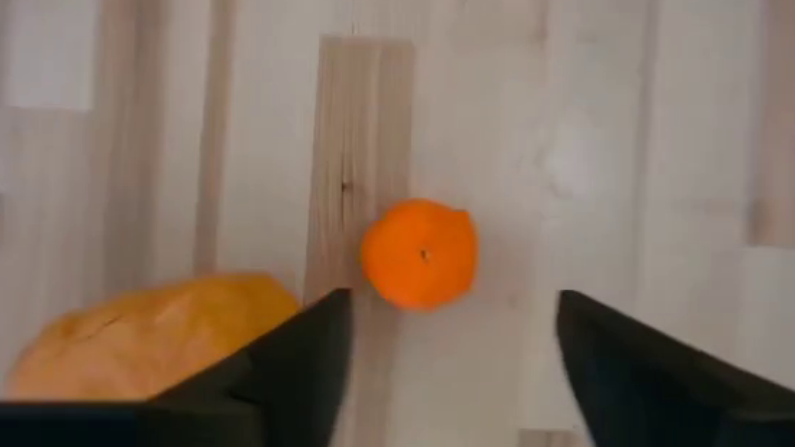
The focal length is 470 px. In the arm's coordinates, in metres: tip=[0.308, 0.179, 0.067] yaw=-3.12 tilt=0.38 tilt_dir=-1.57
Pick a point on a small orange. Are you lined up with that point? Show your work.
Small orange: pixel (420, 253)
Where the gripper would land: (444, 288)
Offset right in the image ~ -0.008 m
Offset up in the image ~ 0.012 m
Image right, in the arm's axes = (cos(yaw), sin(yaw)) = (cos(-3.12), sin(-3.12)) = (-1.000, -0.022)
Image up, in the arm's axes = (-sin(yaw), cos(yaw)) = (0.022, -1.000)
Move = offset right * image right + offset up * image up = -0.008 * (-1.000, -0.022) + 0.012 * (0.022, -1.000) = (0.008, -0.012) m
Target = tip + move = (0.308, 0.179) + (0.008, -0.012) = (0.316, 0.167) m
Distance to move = sqrt(0.008**2 + (-0.012)**2) = 0.014 m
Lined up (within 0.02 m)? 0.014 < 0.02, so yes
